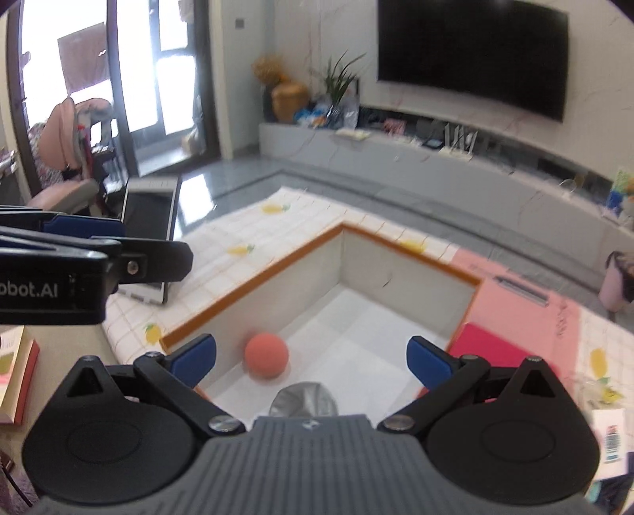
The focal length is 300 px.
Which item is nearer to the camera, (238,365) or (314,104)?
(238,365)

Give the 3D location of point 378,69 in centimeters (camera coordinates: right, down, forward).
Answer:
(41.6, -124.9, 155.7)

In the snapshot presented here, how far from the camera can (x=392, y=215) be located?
59.18 inches

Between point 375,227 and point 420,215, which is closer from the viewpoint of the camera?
point 375,227

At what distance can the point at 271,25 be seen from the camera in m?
1.887

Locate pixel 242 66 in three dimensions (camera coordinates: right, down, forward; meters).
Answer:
(-0.586, -1.665, 2.015)

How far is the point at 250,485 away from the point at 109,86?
7.974 ft

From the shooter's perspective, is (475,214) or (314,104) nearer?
(475,214)

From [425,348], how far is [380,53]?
195.8 cm

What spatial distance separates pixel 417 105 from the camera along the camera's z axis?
162.0cm

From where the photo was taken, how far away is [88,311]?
76 mm

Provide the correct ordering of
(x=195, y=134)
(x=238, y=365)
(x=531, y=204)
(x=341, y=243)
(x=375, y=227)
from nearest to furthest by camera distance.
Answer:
(x=238, y=365)
(x=341, y=243)
(x=375, y=227)
(x=531, y=204)
(x=195, y=134)

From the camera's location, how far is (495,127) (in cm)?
135.7

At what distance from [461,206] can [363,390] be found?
1.519m

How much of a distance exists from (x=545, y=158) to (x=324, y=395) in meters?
1.786

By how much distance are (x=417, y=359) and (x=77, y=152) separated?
163.8 cm

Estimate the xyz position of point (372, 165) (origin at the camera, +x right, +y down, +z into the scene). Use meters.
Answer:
(0.379, -0.643, 1.798)

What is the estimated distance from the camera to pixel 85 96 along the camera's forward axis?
1373 mm

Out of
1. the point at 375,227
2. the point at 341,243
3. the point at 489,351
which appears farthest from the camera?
the point at 375,227

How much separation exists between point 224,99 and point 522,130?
2185 mm

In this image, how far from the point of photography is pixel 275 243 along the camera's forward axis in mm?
573

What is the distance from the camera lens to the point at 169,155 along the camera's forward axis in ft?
7.586

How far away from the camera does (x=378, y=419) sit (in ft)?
0.950
